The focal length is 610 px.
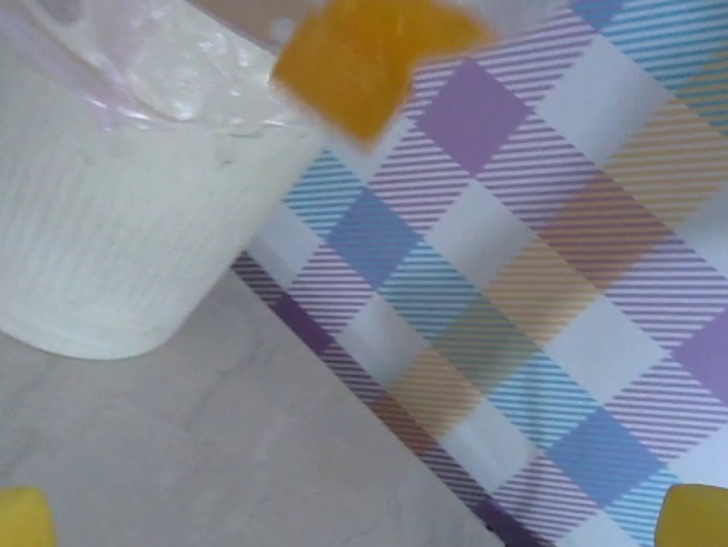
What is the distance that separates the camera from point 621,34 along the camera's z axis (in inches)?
21.87

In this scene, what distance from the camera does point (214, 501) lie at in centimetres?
46.0

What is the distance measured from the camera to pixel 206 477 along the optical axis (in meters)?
0.472

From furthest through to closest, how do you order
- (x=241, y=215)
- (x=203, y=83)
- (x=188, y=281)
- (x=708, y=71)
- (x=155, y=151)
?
(x=708, y=71), (x=188, y=281), (x=241, y=215), (x=155, y=151), (x=203, y=83)

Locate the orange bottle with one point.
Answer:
(361,51)

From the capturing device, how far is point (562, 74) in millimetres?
583

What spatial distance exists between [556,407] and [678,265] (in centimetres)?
19.6

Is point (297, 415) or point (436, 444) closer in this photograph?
point (297, 415)

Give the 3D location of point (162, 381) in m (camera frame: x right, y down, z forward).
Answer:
(-0.175, 0.094, 0.516)

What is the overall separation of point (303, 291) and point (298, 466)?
0.861 ft

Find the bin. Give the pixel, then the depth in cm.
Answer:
(82,243), 40.2 cm

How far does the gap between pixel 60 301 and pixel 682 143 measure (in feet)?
1.787

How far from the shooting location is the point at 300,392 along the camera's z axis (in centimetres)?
61.5

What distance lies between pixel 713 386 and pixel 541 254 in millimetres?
209

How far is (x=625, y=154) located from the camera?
1.893 ft

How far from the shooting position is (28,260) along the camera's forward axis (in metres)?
0.414

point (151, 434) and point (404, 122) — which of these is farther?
point (404, 122)

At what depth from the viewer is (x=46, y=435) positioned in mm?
416

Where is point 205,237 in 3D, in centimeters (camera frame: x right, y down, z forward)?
(-11.4, -2.6, 43.0)
